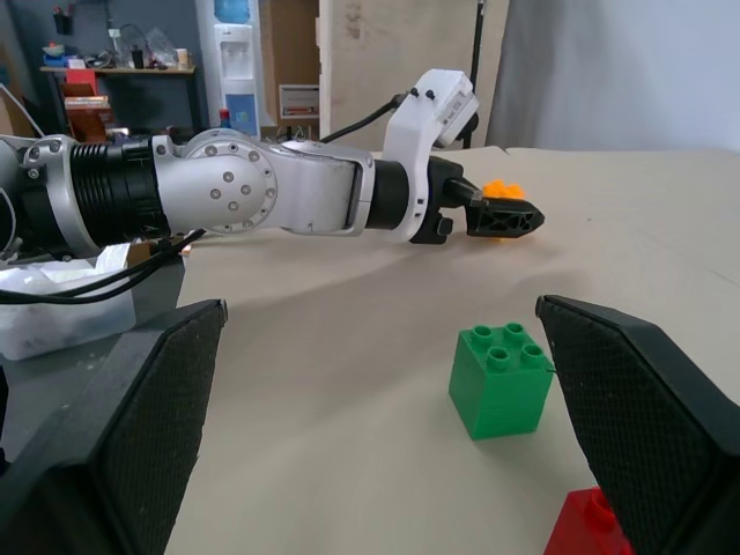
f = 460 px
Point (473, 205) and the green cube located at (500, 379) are seventeen centimetres apart.
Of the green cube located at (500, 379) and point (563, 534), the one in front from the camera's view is point (563, 534).
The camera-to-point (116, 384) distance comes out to six centimetres.
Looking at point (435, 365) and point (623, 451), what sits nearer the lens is point (623, 451).
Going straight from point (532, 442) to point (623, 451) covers fifteen centimetres.
